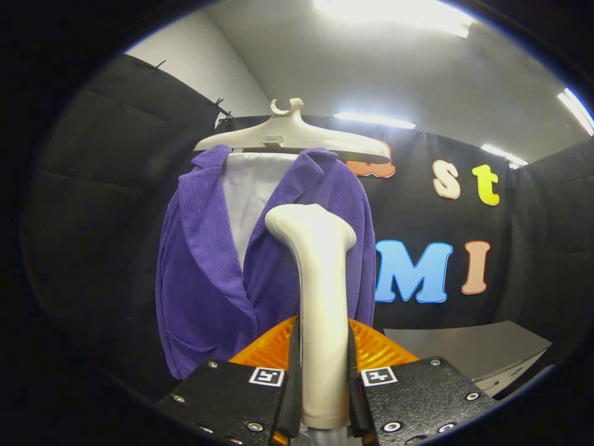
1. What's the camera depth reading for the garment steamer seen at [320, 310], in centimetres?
10.9
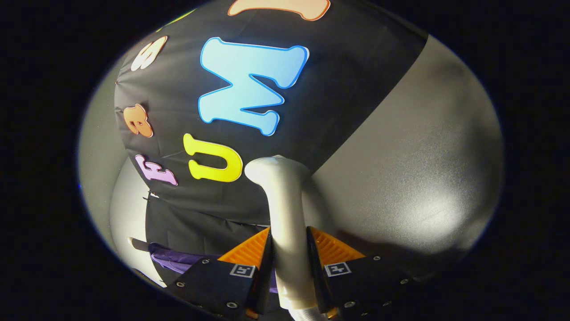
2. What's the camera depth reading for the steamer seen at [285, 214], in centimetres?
12.0
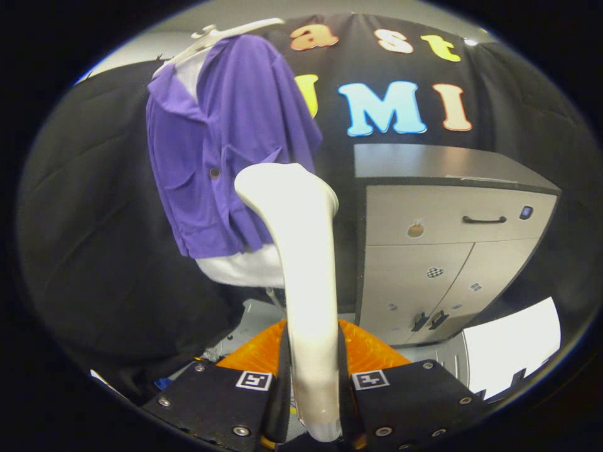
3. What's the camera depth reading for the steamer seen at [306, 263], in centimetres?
12.3
